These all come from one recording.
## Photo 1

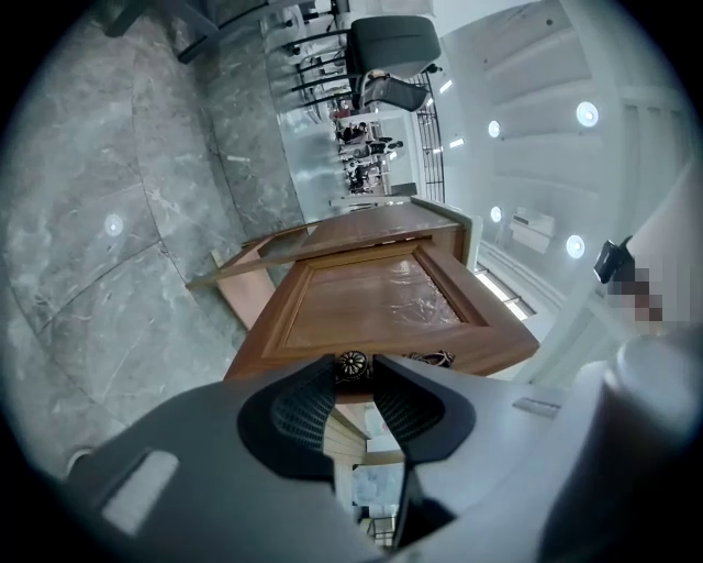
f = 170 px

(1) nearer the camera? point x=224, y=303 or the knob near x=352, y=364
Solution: knob near x=352, y=364
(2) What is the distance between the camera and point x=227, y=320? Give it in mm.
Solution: 376
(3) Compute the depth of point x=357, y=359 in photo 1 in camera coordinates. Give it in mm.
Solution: 95
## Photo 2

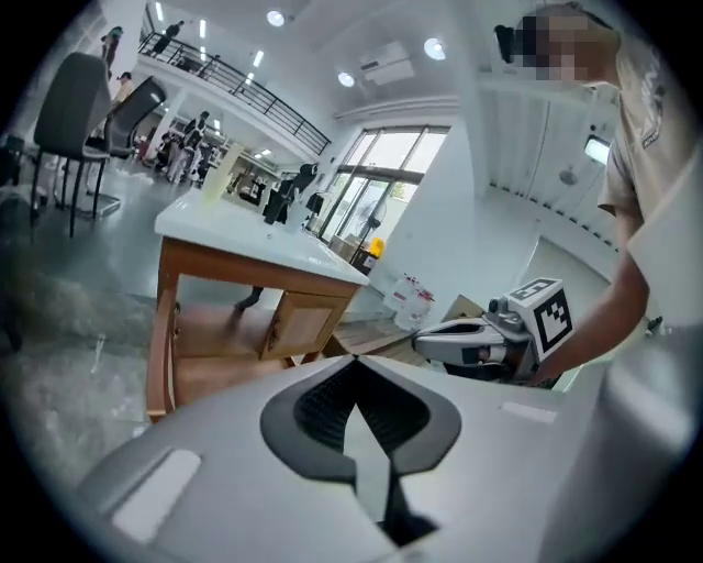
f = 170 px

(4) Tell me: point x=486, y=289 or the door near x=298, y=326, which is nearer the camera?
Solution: door near x=298, y=326
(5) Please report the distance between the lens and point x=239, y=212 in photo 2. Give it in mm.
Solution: 467
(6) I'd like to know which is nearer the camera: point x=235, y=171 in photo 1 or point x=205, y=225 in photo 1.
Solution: point x=205, y=225 in photo 1
